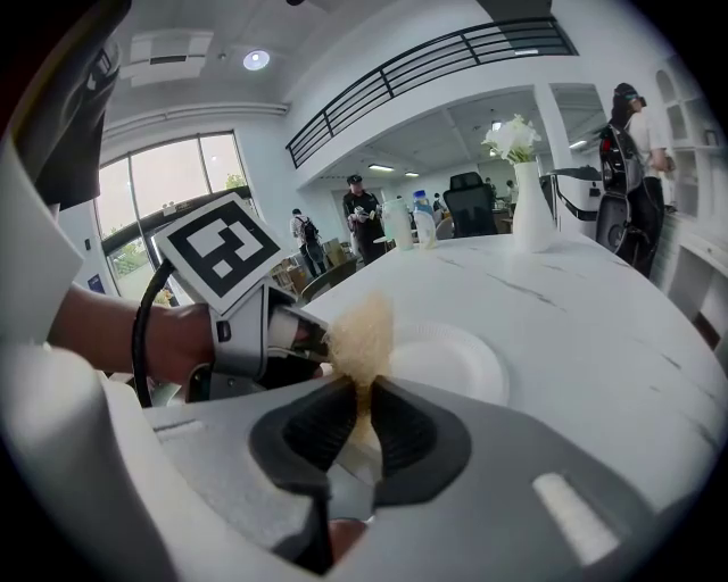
Tell me the distance from the viewpoint to the plate at (449, 363). Use a full sentence.
Answer:
The picture puts the plate at (449, 363) at a depth of 15.3cm.
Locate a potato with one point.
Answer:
I can't answer that: there isn't a potato in the photo.
Give a pixel on the scrubber, and its distance along the optical axis in cm.
Answer:
(361, 334), 10.9cm
